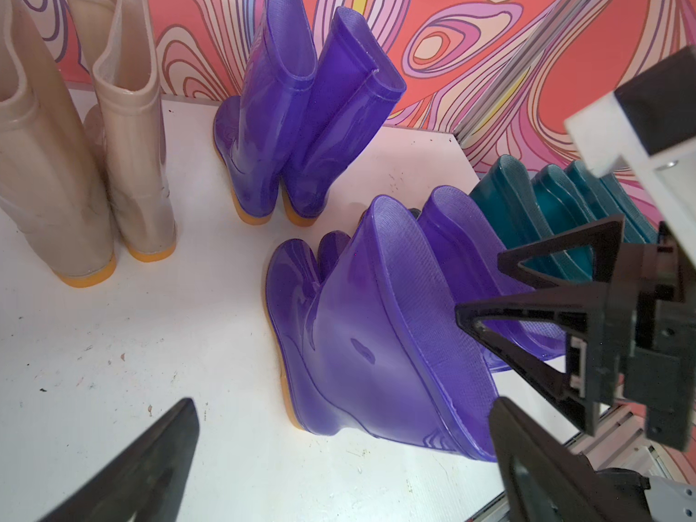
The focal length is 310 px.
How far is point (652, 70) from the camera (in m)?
0.126
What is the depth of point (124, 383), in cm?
33.6
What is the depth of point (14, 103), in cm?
16.3
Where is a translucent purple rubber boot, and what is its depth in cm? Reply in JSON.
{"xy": [358, 88], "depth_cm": 34.6}
